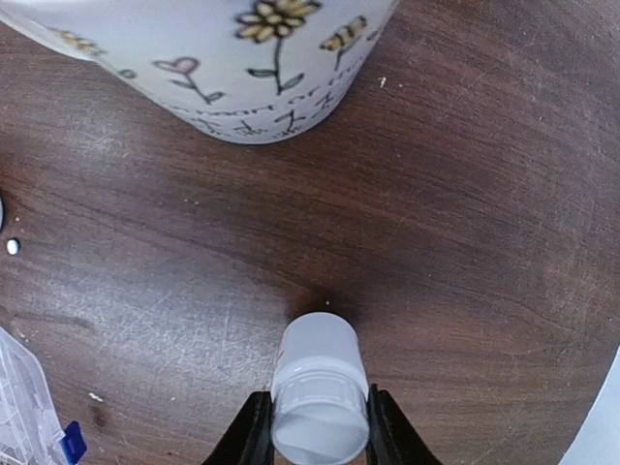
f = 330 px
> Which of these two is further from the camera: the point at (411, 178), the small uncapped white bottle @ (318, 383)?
point at (411, 178)
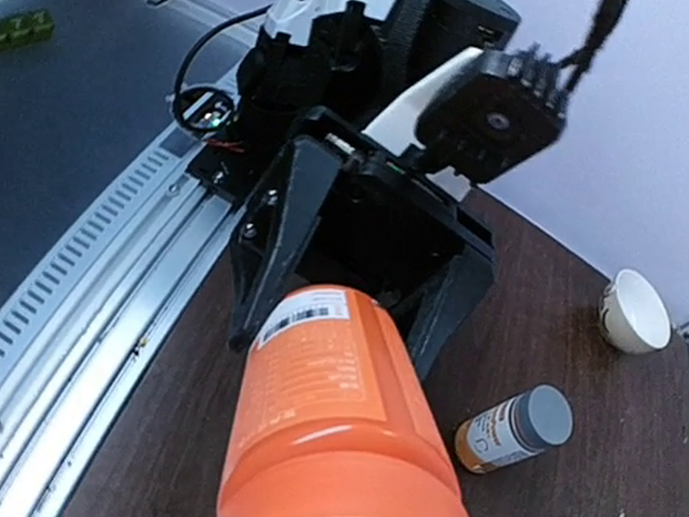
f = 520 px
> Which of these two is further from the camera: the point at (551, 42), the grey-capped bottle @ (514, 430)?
point at (551, 42)
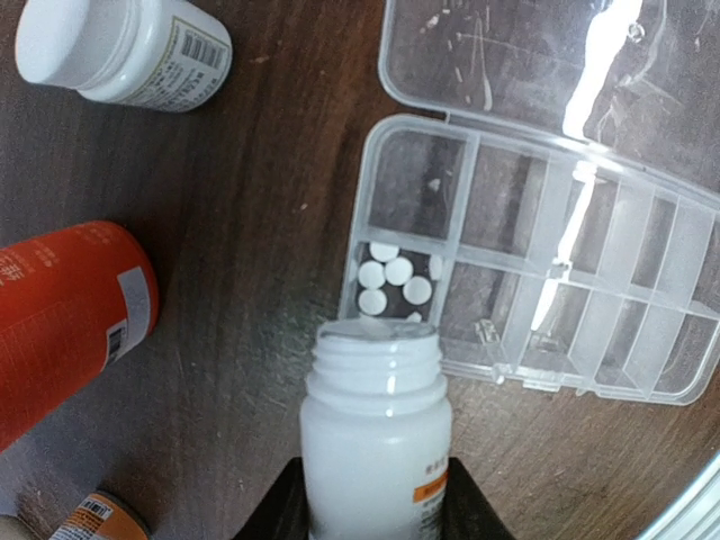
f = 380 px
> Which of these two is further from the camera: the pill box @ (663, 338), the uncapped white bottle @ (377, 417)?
pill box
